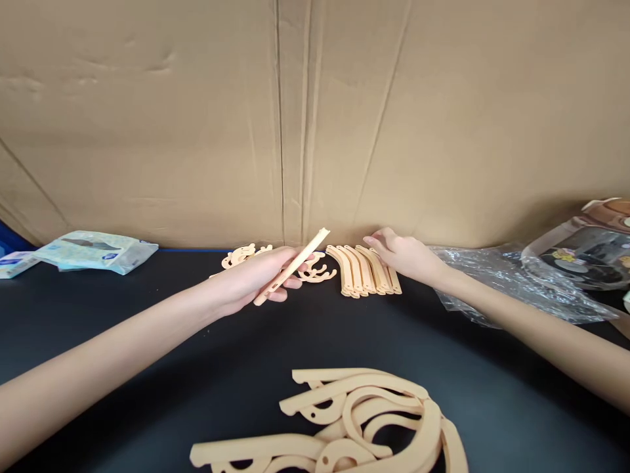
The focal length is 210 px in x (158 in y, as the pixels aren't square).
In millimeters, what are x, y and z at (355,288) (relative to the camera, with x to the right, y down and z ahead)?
(58, 100, 313)

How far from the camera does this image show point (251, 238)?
1.312ft

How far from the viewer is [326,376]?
20.8 centimetres

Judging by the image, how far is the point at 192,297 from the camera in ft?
0.510

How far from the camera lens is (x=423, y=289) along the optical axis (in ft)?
1.119

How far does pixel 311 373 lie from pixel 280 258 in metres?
0.157

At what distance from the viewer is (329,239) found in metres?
0.398

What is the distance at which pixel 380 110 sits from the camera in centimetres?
24.9

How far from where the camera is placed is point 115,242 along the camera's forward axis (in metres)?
0.328

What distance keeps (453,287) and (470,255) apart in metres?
0.199

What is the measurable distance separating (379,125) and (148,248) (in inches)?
17.27

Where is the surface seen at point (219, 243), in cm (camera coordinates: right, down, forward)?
(-18.9, 1.9, 39.8)

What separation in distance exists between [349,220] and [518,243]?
12.86 inches

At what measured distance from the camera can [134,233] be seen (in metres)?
0.361

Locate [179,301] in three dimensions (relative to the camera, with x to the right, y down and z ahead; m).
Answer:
(-0.104, 0.067, 0.151)

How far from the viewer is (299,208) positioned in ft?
1.126
